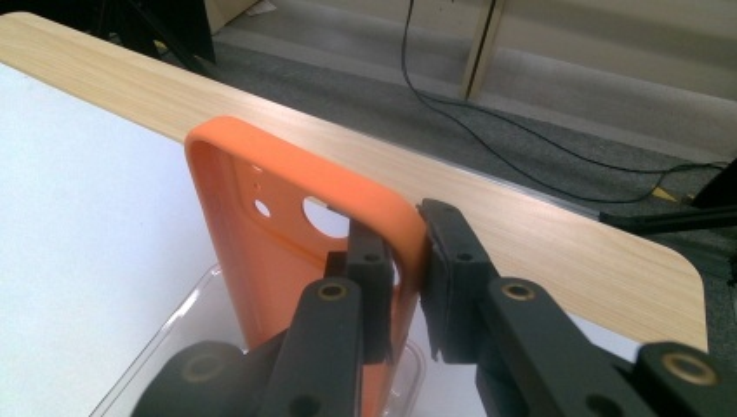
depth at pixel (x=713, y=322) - 100.2 cm.
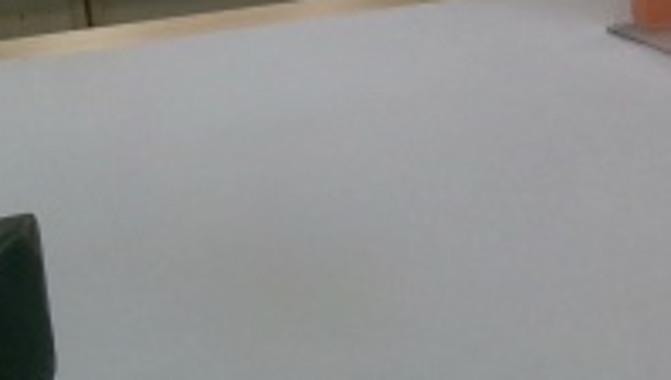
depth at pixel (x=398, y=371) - 21.6 cm.
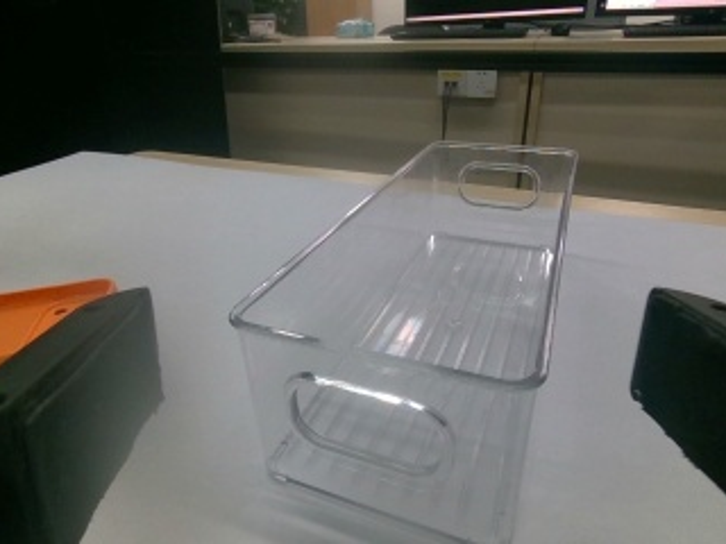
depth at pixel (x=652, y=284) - 31.7 cm.
